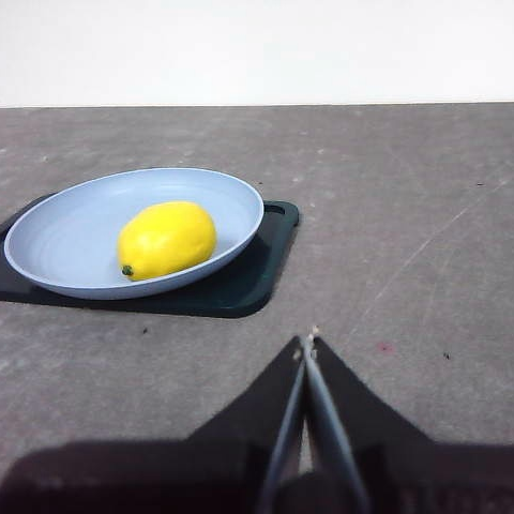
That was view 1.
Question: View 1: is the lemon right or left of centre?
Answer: Left.

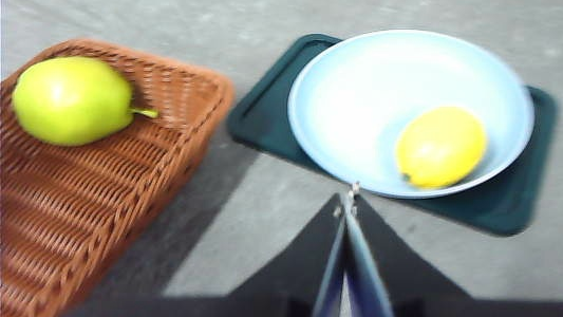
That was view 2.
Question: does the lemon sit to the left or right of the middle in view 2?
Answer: Right.

